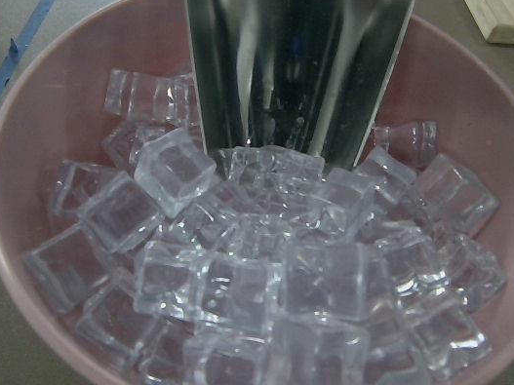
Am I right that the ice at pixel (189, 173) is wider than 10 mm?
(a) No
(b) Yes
(b)

